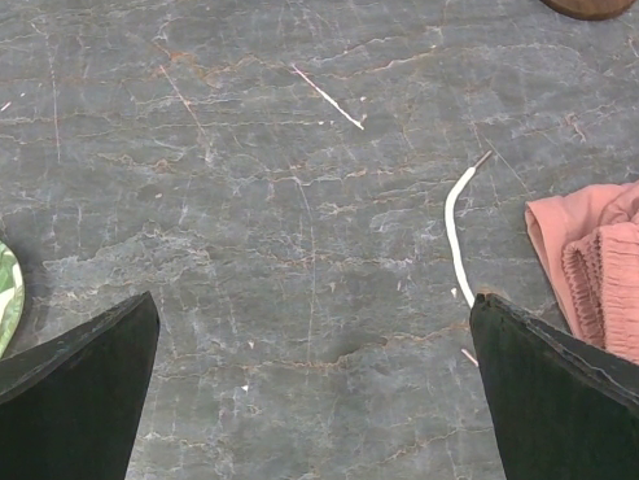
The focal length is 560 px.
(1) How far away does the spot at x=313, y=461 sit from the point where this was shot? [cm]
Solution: about 29.7 cm
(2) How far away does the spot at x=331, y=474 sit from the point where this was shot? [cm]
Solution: about 29.5 cm
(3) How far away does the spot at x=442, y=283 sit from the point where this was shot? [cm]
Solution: about 33.6 cm
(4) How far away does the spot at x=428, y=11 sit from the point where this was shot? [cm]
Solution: about 40.8 cm
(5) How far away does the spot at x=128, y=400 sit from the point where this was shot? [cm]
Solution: about 12.7 cm
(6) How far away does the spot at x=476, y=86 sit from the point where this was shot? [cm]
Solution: about 38.7 cm
